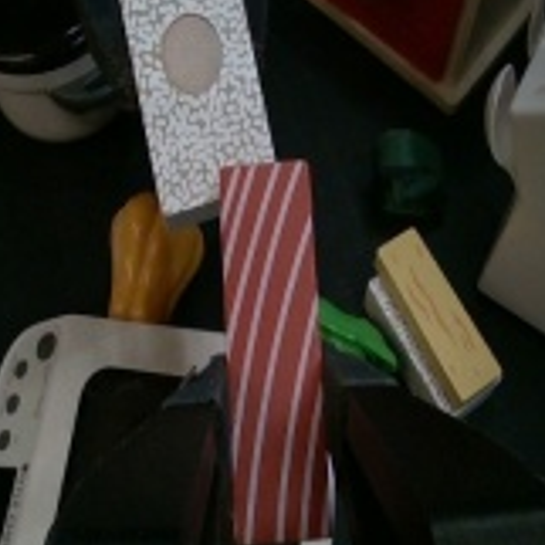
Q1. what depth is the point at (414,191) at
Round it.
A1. 32 cm

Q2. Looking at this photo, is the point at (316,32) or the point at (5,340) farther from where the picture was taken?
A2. the point at (316,32)

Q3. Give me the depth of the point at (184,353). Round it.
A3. 27 cm

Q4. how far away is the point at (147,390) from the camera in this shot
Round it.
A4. 26 cm

